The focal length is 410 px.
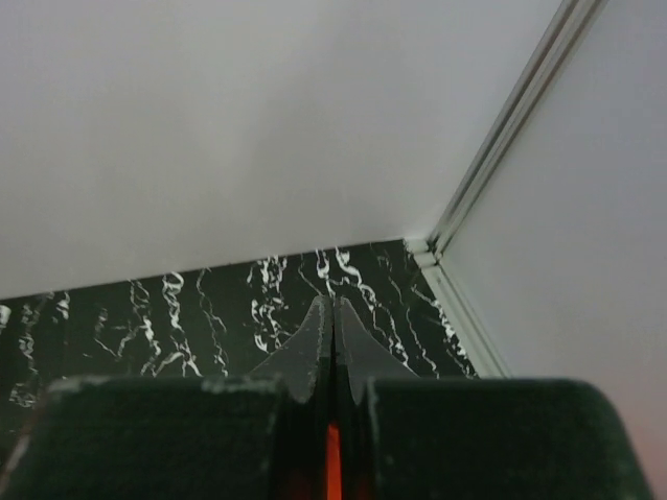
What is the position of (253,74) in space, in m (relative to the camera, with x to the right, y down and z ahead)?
(-0.076, -0.167, 0.391)

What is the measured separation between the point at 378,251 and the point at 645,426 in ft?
2.128

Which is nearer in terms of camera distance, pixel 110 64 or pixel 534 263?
pixel 110 64

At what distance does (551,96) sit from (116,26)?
18.15 inches

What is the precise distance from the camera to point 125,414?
0.032 meters

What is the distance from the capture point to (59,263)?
49.8cm

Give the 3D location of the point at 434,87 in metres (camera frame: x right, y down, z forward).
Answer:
(0.116, -0.188, 0.472)

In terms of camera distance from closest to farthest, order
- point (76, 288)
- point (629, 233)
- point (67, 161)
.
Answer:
point (67, 161), point (629, 233), point (76, 288)

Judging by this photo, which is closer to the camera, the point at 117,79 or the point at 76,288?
the point at 117,79

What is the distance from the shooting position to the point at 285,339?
53.7 cm

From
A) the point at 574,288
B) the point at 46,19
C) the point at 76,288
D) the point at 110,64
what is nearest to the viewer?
the point at 46,19

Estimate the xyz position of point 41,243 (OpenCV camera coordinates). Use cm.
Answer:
(-33.3, -0.7, 46.5)

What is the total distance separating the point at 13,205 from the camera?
0.415m

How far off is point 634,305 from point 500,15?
34.0 cm

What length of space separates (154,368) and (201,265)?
15.8cm

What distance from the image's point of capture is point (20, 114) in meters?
0.351

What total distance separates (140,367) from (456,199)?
1.671 ft

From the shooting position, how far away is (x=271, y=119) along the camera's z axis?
43.7 centimetres

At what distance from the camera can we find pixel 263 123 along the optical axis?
1.439ft

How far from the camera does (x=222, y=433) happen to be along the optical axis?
34 mm

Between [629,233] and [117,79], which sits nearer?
[117,79]

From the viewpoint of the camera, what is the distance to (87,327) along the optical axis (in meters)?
0.509

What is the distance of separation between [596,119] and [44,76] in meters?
0.532
